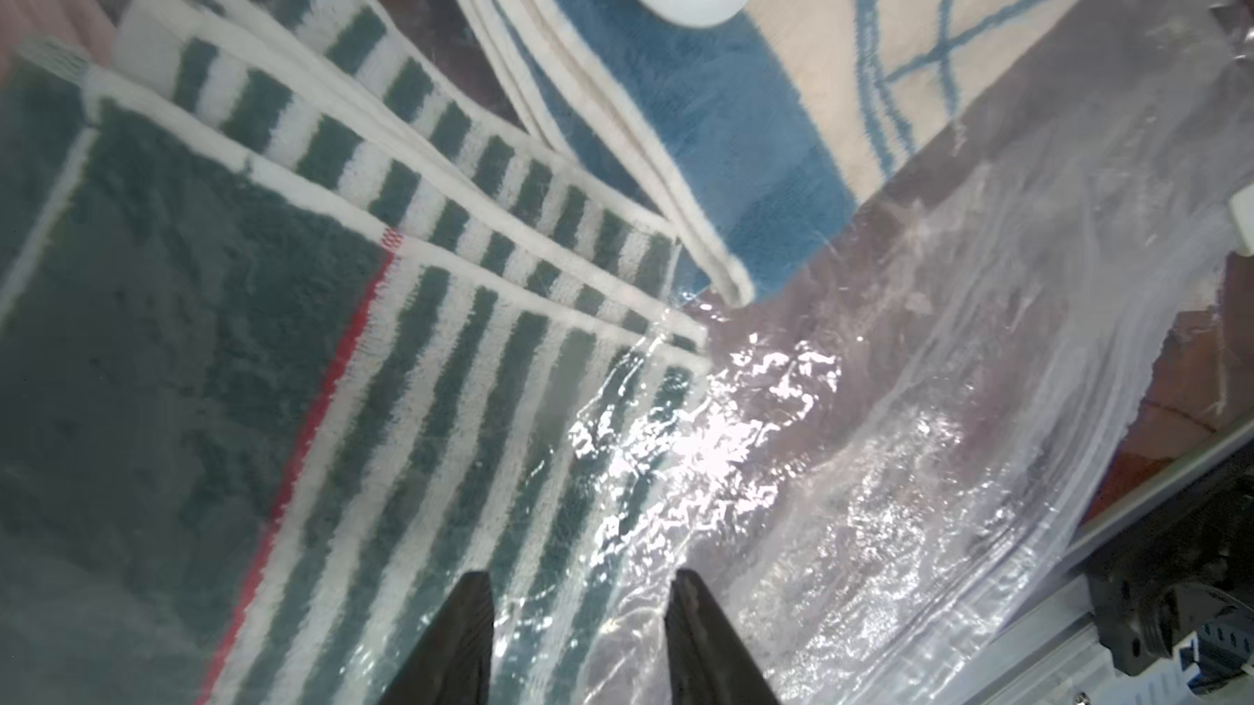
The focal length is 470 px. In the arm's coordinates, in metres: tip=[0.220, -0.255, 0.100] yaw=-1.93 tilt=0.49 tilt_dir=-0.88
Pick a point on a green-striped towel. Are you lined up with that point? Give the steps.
Green-striped towel: pixel (271, 97)
Going straight down, the gripper lands at: (522, 460)
Gap right in the picture ≈ -0.064 m
Gap up in the picture ≈ 0.099 m
Picture right, in the arm's axes = (cos(yaw), sin(yaw)) = (cos(-1.93), sin(-1.93)) = (-0.352, -0.936)
Picture up, in the arm's axes = (-sin(yaw), cos(yaw)) = (0.936, -0.352)
Move = gap right * picture right + gap up * picture up = -0.064 * (-0.352, -0.936) + 0.099 * (0.936, -0.352) = (0.115, 0.025) m
New position = tip + move = (0.220, -0.255) + (0.115, 0.025) = (0.335, -0.230) m
Length of the move = sqrt(0.115^2 + 0.025^2) = 0.118 m
Lined up (within 0.02 m)? 0.118 >= 0.02, so no
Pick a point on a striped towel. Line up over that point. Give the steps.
Striped towel: pixel (763, 118)
Going straight down, the gripper lands at: (522, 460)
Gap right in the picture ≈ 0.071 m
Gap up in the picture ≈ 0.109 m
Picture right, in the arm's axes = (cos(yaw), sin(yaw)) = (cos(-1.93), sin(-1.93)) = (-0.352, -0.936)
Picture up, in the arm's axes = (-sin(yaw), cos(yaw)) = (0.936, -0.352)
Move = gap right * picture right + gap up * picture up = 0.071 * (-0.352, -0.936) + 0.109 * (0.936, -0.352) = (0.077, -0.105) m
New position = tip + move = (0.220, -0.255) + (0.077, -0.105) = (0.297, -0.360) m
Length of the move = sqrt(0.077^2 + (-0.105)^2) = 0.130 m
Lined up before moving (within 0.02 m)? 0.130 >= 0.02, so no
